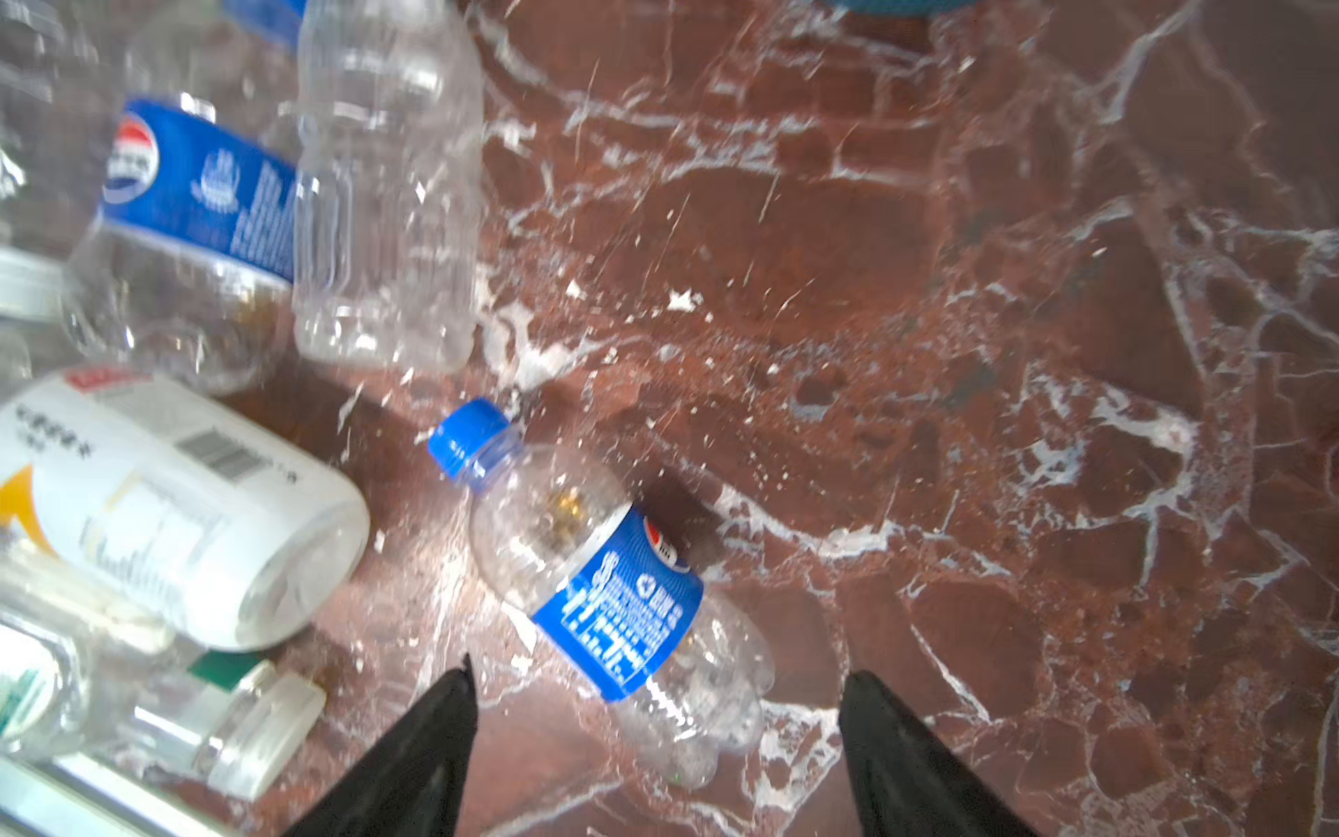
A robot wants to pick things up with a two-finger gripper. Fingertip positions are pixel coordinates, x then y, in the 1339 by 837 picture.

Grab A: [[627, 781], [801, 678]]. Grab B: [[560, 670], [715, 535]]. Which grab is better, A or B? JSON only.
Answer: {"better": "B", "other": "off_balance"}

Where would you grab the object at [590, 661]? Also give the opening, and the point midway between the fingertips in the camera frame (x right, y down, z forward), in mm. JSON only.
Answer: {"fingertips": [[529, 634], [679, 502]], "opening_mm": 79, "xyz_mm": [-19, 56, 191]}

